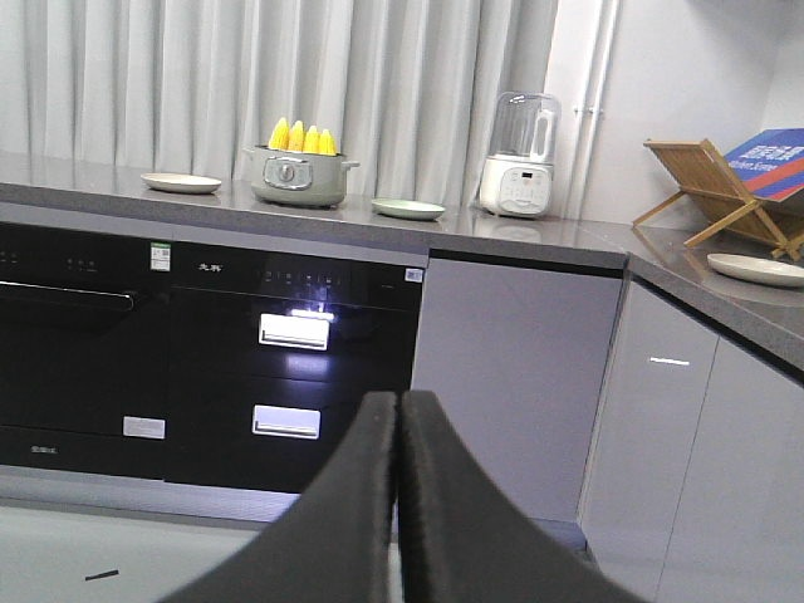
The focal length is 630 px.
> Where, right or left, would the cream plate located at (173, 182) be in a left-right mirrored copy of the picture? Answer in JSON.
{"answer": "right"}
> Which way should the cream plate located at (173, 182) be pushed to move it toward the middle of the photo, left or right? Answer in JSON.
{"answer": "right"}
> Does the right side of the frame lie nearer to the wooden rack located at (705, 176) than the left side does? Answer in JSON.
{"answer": "yes"}
